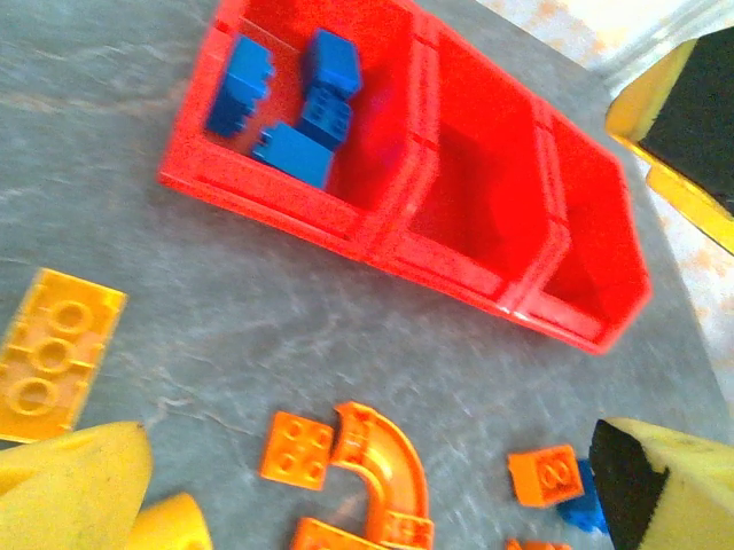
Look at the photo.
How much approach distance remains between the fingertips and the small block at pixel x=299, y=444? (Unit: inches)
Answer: 3.8in
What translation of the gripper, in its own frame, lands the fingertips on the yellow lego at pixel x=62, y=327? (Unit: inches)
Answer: left 4.8in, down 1.0in and forward 3.2in
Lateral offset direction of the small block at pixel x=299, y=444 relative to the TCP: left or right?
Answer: left
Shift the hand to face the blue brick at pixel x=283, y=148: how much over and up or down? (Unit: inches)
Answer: left 1.9in and up 1.0in
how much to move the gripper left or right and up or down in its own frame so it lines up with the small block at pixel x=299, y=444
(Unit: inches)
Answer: left 1.3in and down 4.1in
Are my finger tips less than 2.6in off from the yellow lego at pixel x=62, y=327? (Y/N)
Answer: N
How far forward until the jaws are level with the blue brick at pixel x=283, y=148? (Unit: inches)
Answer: 7.6in
